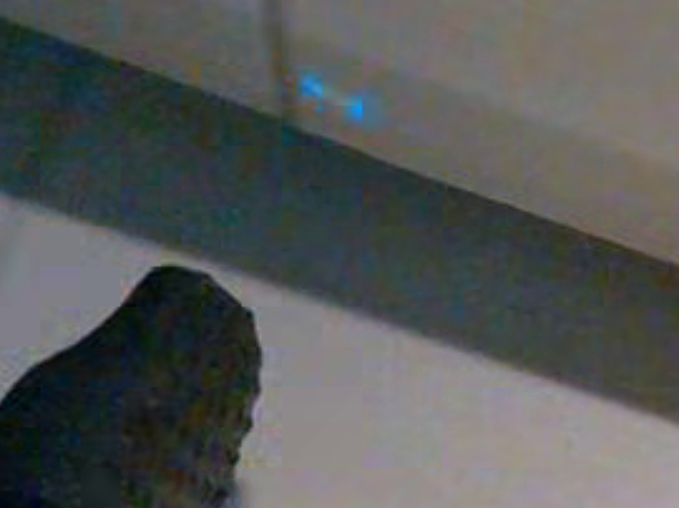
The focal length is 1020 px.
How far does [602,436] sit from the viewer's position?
638mm

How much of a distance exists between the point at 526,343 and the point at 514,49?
0.31 meters

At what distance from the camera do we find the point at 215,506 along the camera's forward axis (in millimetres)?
95

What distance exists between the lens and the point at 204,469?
91 mm

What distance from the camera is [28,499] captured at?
0.07 metres

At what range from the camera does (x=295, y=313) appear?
65.0cm

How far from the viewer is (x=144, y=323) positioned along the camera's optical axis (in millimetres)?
89

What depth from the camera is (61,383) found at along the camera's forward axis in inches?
3.12

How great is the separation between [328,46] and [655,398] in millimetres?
335

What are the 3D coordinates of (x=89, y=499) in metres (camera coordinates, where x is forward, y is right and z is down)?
(0.070, -0.016, 0.016)

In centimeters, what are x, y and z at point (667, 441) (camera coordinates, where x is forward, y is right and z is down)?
(63.7, 21.5, 12.4)

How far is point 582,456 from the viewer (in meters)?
0.64

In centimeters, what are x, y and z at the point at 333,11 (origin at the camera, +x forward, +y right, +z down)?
(41.6, -0.2, -9.9)

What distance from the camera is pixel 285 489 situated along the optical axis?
63.6 cm
